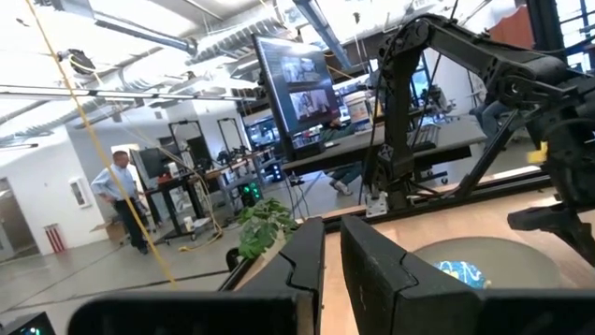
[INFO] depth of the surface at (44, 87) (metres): 4.147
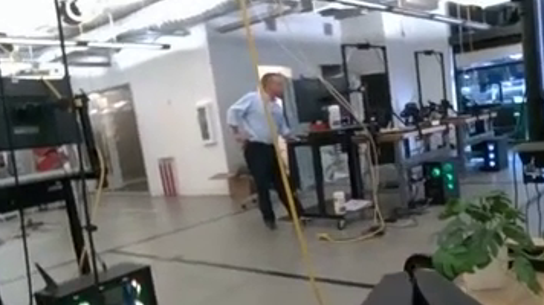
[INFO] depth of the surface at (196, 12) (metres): 6.173
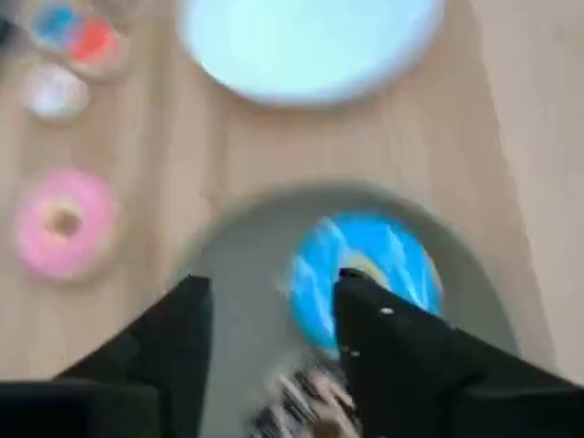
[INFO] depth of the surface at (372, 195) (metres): 0.310
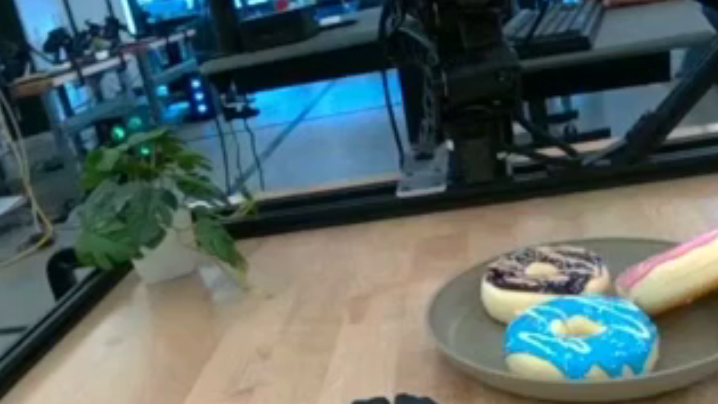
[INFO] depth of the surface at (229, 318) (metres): 0.609
